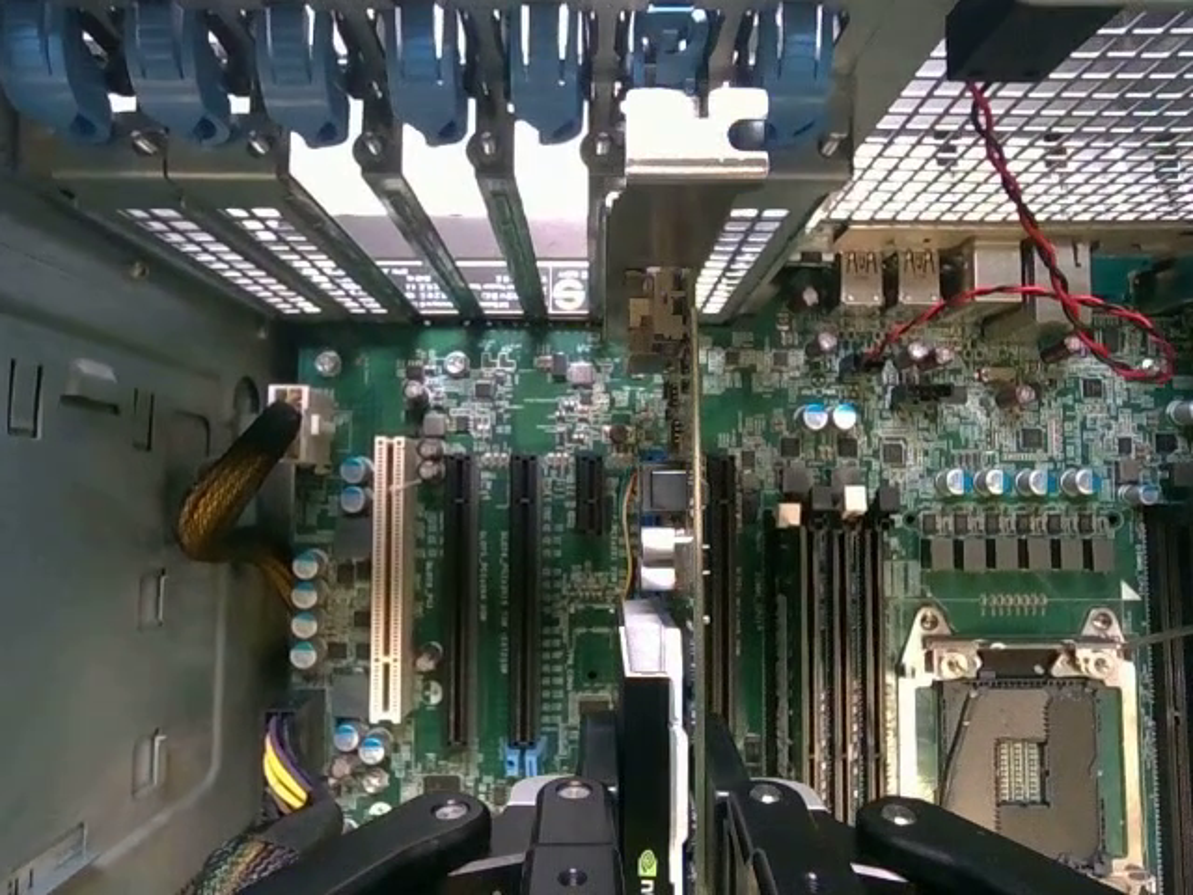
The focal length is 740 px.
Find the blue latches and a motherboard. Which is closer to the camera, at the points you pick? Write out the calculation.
Blue latches: pixel (431, 75), depth ≈ 11.6 cm
Motherboard: pixel (522, 392), depth ≈ 23.9 cm
Compare the depths: 11.6 < 23.9
Closer: blue latches
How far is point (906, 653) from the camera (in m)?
0.233
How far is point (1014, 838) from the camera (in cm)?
22.7
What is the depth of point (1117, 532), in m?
0.236
